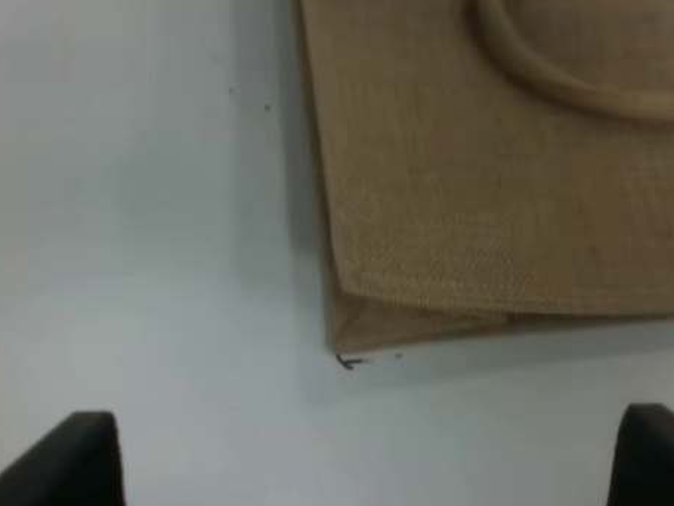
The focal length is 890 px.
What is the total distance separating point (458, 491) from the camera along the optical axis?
403mm

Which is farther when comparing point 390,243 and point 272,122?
point 272,122

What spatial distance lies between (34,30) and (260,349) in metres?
0.230

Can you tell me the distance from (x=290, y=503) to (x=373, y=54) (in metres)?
0.217

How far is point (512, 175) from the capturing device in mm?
420

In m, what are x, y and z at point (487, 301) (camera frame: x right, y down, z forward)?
(0.064, 0.020, 0.381)

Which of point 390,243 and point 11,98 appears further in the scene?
point 11,98

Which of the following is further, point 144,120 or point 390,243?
point 144,120

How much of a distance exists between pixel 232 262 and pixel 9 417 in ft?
0.408

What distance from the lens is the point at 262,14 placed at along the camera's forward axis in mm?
520

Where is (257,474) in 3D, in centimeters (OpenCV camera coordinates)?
(-3.5, 9.9, 40.2)

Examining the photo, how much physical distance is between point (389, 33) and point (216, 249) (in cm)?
13.9

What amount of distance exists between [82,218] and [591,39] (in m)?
0.275

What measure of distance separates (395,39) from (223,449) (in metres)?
0.217

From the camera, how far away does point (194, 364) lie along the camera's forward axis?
0.422m

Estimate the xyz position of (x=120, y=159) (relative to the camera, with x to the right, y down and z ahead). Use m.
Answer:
(-0.113, -0.049, 0.471)

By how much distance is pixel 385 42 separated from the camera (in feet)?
1.473

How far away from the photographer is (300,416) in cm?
41.4

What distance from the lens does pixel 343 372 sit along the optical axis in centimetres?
42.4

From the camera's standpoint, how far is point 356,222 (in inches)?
15.02

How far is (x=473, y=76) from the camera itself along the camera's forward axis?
0.448 meters
